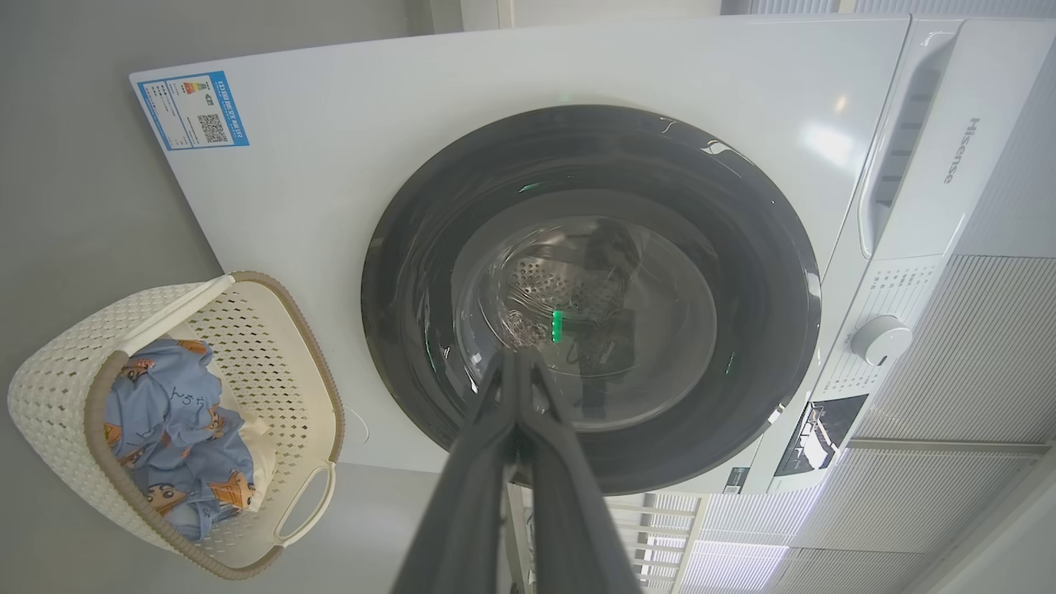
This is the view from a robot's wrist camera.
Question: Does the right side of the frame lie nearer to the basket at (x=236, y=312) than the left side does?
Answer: no

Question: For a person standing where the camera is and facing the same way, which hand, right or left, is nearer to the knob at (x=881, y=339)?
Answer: right

